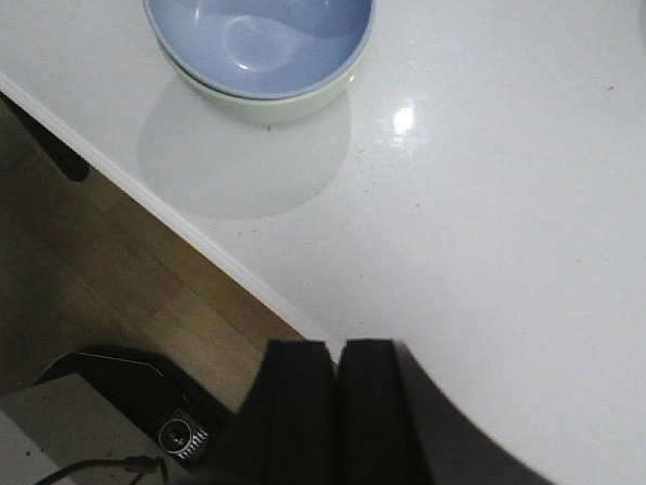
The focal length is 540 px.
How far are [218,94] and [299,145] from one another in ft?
0.238

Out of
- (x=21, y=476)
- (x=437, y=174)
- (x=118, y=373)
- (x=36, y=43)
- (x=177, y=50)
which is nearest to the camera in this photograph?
(x=177, y=50)

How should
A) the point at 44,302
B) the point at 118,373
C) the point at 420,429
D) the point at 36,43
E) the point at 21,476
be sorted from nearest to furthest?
1. the point at 420,429
2. the point at 36,43
3. the point at 21,476
4. the point at 118,373
5. the point at 44,302

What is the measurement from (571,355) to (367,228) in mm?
142

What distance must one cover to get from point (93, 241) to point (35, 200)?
0.615 feet

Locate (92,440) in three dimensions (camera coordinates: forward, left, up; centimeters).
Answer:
(76.1, 32.1, -27.6)

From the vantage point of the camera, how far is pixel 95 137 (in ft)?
1.187

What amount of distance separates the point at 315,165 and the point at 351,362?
0.265m

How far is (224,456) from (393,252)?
0.880 feet

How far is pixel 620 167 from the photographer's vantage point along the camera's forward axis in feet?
1.187

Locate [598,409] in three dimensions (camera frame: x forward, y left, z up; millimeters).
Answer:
(310, -158, -95)

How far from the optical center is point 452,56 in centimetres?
39.0

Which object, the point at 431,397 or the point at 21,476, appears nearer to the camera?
the point at 431,397

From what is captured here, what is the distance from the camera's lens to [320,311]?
0.326m

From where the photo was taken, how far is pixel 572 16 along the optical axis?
0.404 m

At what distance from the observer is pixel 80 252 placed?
1264mm

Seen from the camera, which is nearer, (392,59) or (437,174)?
(437,174)

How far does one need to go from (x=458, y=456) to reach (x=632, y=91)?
0.390 meters

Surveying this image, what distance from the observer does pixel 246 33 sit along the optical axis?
0.370 meters

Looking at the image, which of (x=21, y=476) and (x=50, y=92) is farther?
(x=21, y=476)

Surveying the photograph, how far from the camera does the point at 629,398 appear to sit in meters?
0.312

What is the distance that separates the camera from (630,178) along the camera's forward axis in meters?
0.359

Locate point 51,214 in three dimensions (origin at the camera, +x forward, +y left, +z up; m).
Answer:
(1.296, 0.647, 0.067)
